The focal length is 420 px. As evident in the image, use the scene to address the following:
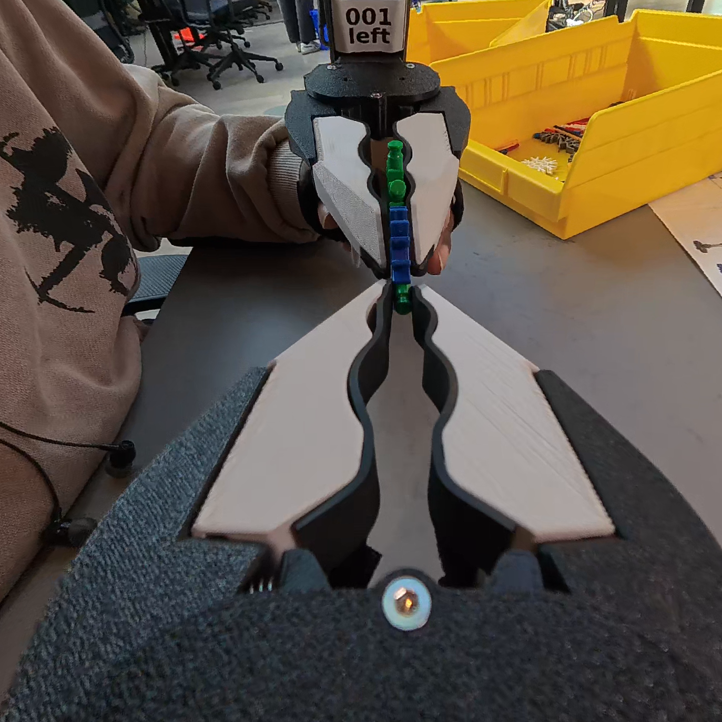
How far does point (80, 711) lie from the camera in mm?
49

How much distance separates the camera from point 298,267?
37.1 centimetres

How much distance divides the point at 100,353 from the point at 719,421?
1.174ft

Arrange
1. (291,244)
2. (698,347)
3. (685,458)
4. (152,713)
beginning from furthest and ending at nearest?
(291,244) > (698,347) > (685,458) > (152,713)

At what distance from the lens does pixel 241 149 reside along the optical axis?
34.3 cm

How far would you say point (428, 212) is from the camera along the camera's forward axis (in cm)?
16.2

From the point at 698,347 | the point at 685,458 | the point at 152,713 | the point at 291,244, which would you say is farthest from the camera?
the point at 291,244

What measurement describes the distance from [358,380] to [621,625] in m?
0.062

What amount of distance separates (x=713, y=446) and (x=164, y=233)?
0.444 meters

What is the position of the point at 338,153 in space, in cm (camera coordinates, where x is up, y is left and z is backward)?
(9.3, 0.9, -18.4)

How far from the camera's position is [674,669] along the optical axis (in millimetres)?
45

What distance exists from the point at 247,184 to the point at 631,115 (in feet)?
0.926

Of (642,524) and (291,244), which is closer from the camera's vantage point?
(642,524)

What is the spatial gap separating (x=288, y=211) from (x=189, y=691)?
334 millimetres

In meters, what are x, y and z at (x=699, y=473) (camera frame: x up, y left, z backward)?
(-0.053, -0.162, -0.189)

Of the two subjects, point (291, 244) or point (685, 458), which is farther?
point (291, 244)

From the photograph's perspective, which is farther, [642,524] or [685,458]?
[685,458]

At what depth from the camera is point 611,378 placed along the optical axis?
0.233 meters

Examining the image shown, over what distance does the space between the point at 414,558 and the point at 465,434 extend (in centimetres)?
13.6

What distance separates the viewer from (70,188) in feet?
0.960

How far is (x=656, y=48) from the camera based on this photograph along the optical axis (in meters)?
0.416

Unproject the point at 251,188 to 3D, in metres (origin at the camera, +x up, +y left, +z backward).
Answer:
(0.138, 0.084, -0.337)

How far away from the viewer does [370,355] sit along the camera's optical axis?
0.103 metres
